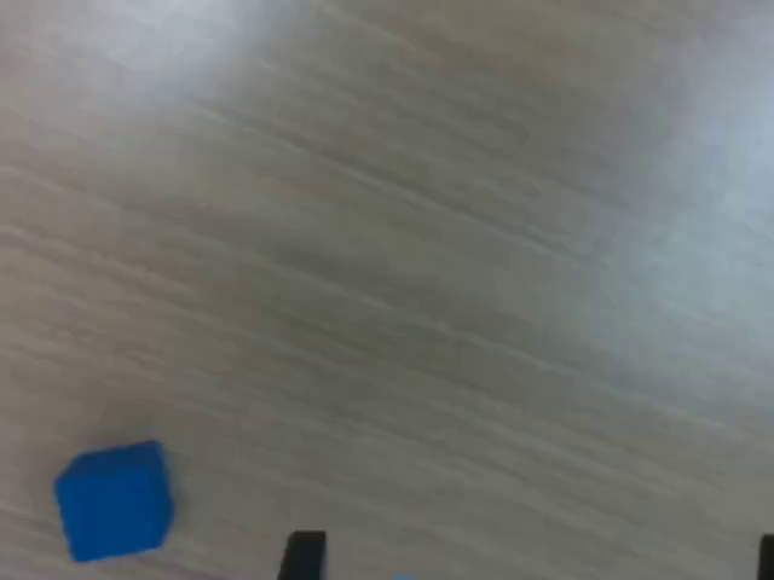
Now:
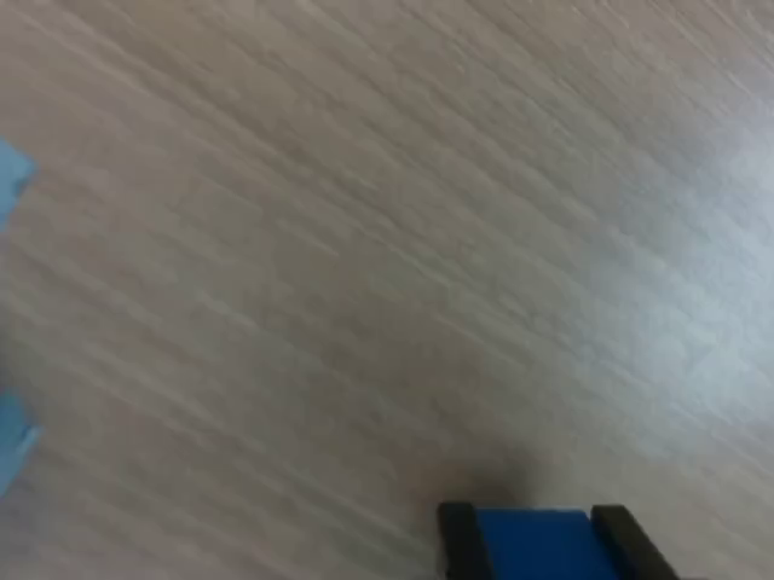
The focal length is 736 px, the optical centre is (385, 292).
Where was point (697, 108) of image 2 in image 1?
[125, 157]
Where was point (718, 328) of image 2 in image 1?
[205, 306]
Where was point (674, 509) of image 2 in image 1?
[220, 445]
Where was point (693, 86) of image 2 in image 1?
[116, 143]
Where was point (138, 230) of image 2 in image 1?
out of view
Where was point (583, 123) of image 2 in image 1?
[42, 188]
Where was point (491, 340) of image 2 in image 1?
[28, 353]
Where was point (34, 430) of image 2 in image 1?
out of view
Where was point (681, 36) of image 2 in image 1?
[93, 112]
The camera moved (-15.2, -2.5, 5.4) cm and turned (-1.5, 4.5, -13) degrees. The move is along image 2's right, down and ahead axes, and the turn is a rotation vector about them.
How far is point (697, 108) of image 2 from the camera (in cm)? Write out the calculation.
Same point in image 1: (125, 157)
Lens distortion: small
With the camera's turn undone = (125, 157) rotated by (1.5, -4.5, 13) degrees = (98, 69)
Parallax in x = 98 − 697 = -599 px
Pixels from centre = 98 − 385 = -287 px
Depth = (focal length × move right − pixels from centre × move ahead) / parallax = (736 × (-15.2) − (-287) × 5.4) / (-599) = (-11187.2 − (-1549.8)) / (-599) = -9637.4 / (-599) = 16.1 cm
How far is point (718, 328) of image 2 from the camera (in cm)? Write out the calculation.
Same point in image 1: (205, 306)
Lens distortion: small
With the camera's turn undone = (205, 306) rotated by (1.5, -4.5, 13) degrees = (146, 239)
Parallax in x = 146 − 718 = -572 px
Pixels from centre = 146 − 385 = -239 px
Depth = (focal length × move right − pixels from centre × move ahead) / parallax = (736 × (-15.2) − (-239) × 5.4) / (-572) = (-11187.2 − (-1290.6)) / (-572) = -9896.6 / (-572) = 17.3 cm
